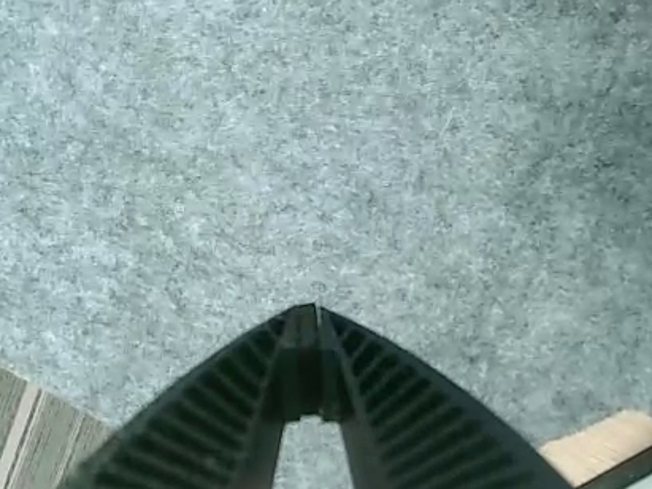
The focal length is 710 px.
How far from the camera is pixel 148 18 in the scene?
0.796ft

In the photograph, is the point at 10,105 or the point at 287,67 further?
the point at 10,105

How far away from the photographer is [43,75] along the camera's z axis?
0.846 feet

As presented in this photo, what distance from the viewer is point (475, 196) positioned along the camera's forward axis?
8.73 inches

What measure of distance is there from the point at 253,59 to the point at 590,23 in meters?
0.106

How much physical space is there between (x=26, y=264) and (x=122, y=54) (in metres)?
0.088

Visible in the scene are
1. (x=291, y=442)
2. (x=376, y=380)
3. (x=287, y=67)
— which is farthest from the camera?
(x=291, y=442)

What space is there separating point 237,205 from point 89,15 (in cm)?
8.4

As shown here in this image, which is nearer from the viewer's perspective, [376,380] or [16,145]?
[376,380]

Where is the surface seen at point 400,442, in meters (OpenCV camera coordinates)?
(0.010, 0.026, 0.095)

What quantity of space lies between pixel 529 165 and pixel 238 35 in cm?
10.3

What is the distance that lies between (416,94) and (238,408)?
0.143m

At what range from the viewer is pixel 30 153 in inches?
10.43

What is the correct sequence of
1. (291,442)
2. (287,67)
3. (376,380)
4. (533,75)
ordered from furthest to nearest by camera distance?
1. (291,442)
2. (287,67)
3. (533,75)
4. (376,380)

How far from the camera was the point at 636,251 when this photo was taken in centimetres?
21.0

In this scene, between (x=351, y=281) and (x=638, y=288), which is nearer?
(x=638, y=288)

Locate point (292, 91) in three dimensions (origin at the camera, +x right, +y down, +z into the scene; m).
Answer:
(-0.011, -0.050, 0.233)

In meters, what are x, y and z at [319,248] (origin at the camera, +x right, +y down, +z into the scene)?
(-0.002, 0.001, 0.240)

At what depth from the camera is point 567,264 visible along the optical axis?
21.7 cm

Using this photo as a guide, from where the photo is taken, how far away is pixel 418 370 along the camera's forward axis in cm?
10.9

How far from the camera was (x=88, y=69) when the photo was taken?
0.828 feet

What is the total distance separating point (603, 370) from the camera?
21.8 centimetres
